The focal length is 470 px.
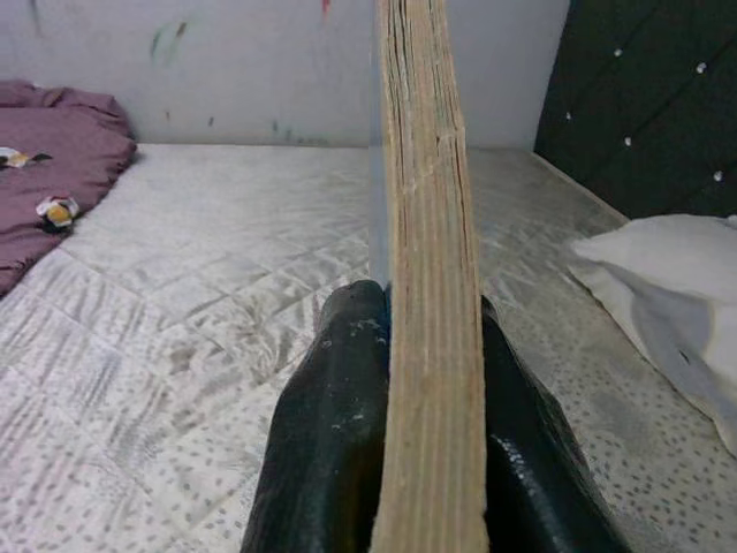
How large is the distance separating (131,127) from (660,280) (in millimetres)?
1330

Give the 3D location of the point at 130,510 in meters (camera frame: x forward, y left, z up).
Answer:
(0.444, 0.230, -0.222)

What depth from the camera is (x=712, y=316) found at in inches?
23.13

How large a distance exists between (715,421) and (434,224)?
0.669 m

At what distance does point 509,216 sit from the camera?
106.6 centimetres

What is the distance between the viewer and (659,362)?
2.154 feet

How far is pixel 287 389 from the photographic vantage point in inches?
2.86

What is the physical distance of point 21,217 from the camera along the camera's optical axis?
841 millimetres

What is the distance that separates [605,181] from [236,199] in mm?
900

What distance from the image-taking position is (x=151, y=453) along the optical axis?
49.6cm

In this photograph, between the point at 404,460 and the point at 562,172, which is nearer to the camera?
the point at 404,460

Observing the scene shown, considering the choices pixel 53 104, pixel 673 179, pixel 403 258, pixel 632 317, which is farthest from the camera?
pixel 53 104

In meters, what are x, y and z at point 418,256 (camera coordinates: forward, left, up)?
(0.068, -0.007, 0.003)

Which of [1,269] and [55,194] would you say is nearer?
[1,269]

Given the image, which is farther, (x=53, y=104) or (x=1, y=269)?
(x=53, y=104)

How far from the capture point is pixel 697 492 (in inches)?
19.84

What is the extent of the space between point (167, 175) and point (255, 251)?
43.8 centimetres

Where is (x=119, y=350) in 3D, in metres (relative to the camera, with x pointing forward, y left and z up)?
(0.619, 0.336, -0.097)

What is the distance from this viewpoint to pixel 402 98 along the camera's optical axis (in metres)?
0.079

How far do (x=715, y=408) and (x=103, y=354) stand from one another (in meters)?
0.778

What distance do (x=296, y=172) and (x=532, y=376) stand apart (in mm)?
1184

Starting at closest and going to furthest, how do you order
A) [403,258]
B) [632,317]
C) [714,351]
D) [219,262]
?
[403,258] < [714,351] < [632,317] < [219,262]

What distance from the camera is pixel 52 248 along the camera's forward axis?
2.683 ft
